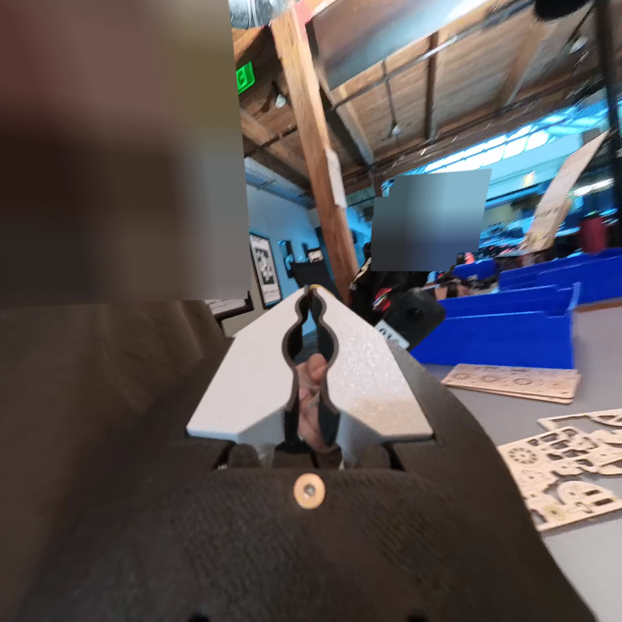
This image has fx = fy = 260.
Prompt: Camera-to-point (66, 324) range? Use a full sentence.
Response: In camera coordinates, point (66, 324) has a depth of 177mm.

Prompt: Compute the depth of point (48, 543) in camera coordinates. Use a full sentence.
Response: Point (48, 543) appears at a camera distance of 121mm.

Prompt: Compare the depth of point (397, 30) and point (298, 465). Which is farther? Use a full sentence.
Response: Given point (397, 30) and point (298, 465), the farther one from the lens is point (397, 30).

Prompt: Would point (18, 597) be more than 50mm from the camera in this shot? Yes or no?
Response: Yes.

Prompt: Find the depth of point (593, 189). Use a full sentence.
Response: Measured from the camera, point (593, 189) is 4226mm away.

